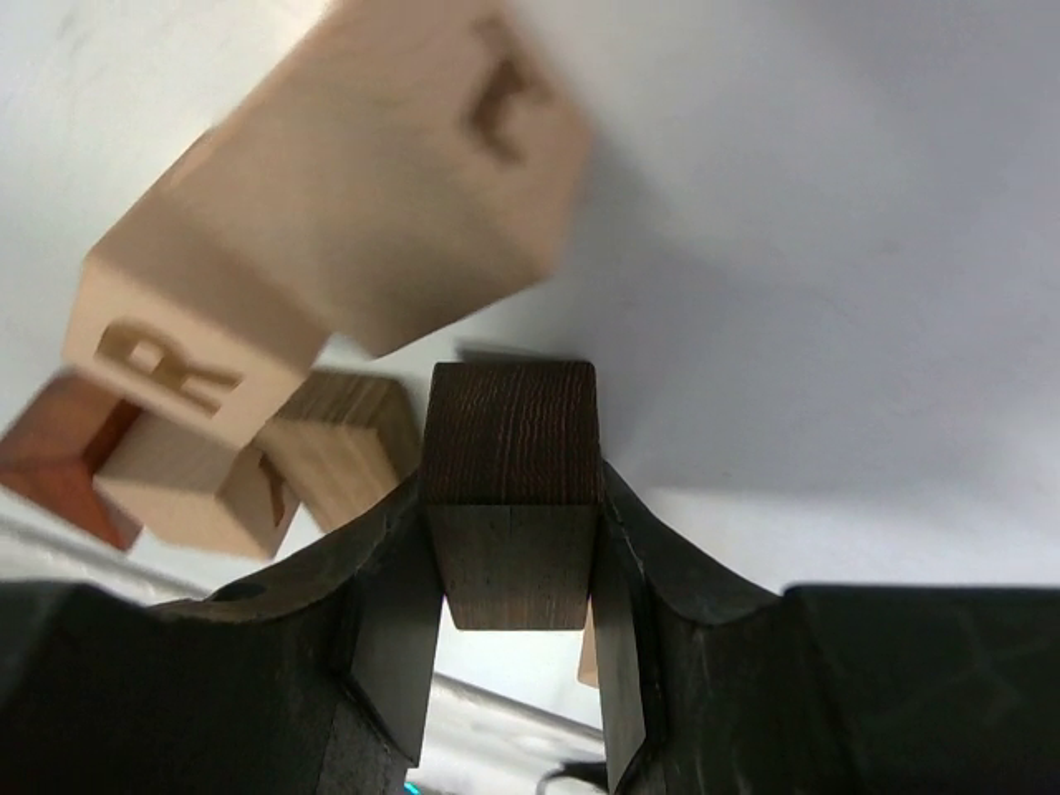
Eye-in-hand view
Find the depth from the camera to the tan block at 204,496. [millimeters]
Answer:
130 millimeters
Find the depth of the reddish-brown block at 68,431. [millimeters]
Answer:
136 millimeters
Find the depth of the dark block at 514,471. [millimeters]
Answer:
106 millimeters
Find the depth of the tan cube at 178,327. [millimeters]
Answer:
86 millimeters
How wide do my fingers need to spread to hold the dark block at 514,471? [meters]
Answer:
0.029 meters
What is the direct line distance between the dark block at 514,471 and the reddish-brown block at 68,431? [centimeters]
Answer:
10.0 centimeters
